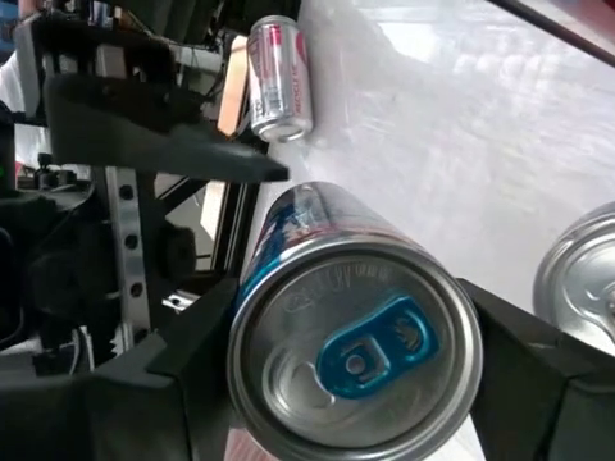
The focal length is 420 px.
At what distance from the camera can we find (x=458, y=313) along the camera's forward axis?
3.06 inches

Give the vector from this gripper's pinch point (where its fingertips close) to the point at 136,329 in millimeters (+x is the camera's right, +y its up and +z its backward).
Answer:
(-79, -21, -53)

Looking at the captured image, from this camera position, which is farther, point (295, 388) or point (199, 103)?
point (199, 103)

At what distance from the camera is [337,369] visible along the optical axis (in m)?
0.076

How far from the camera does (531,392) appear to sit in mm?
70

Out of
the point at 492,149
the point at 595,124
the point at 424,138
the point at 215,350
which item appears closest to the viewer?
the point at 215,350

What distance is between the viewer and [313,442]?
0.078 meters

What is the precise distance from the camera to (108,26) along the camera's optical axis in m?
0.147

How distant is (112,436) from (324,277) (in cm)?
4.8

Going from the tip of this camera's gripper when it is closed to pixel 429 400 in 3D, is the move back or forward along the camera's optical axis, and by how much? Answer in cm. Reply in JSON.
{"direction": "back", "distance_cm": 3.0}

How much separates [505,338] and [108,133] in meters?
0.123

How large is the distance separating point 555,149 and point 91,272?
0.253 meters

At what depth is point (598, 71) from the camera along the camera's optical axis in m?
0.222

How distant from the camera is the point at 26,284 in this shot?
147mm

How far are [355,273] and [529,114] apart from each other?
0.233 meters

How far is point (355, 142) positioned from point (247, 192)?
0.678 feet

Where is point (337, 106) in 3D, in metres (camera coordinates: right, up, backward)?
(0.031, 0.126, -0.421)

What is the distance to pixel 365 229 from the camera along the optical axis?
80 millimetres

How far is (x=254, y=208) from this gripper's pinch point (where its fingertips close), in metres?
0.465

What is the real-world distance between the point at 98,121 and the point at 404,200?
10.33 inches

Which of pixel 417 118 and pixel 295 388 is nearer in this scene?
pixel 295 388

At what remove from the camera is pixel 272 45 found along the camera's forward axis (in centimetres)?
42.3

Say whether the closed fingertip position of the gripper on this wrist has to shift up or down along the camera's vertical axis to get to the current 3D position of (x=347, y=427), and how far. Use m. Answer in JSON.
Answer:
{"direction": "down", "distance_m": 0.019}

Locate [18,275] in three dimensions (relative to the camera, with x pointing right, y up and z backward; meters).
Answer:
(-0.102, -0.016, -0.146)

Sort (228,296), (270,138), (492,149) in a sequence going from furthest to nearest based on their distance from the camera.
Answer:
(270,138)
(492,149)
(228,296)

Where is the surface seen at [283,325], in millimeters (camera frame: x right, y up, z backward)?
(-4, -18, -78)
